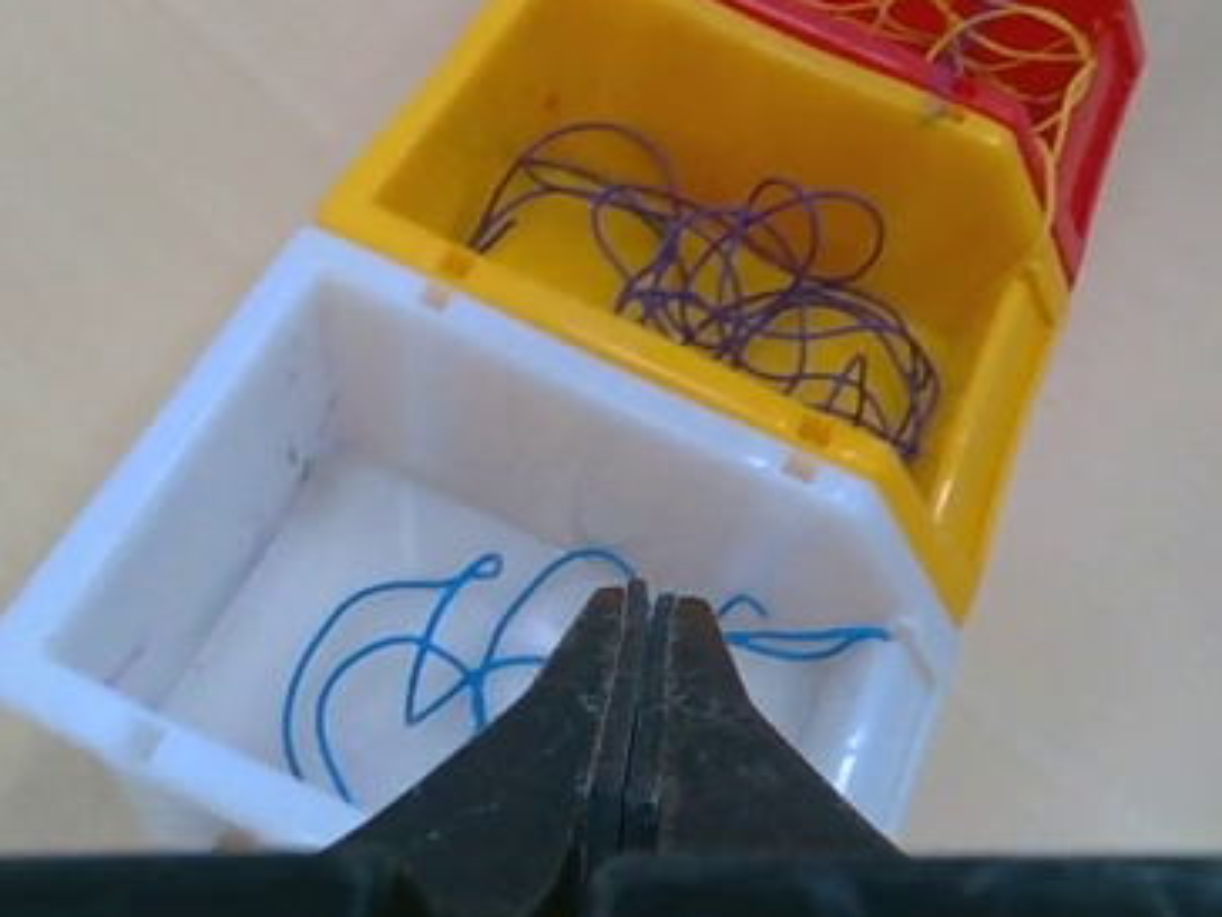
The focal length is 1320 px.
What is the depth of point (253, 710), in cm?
31.3
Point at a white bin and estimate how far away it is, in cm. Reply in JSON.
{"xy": [377, 428], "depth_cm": 33.2}
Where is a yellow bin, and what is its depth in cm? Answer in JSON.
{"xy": [585, 35], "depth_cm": 36.3}
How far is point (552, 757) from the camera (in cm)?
9.5
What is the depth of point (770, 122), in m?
0.367
